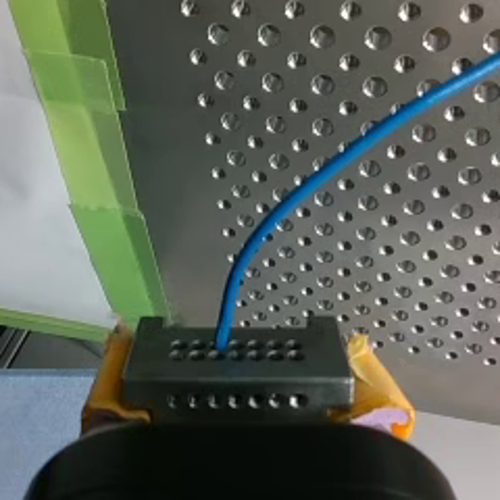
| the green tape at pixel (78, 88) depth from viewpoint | 0.283 meters |
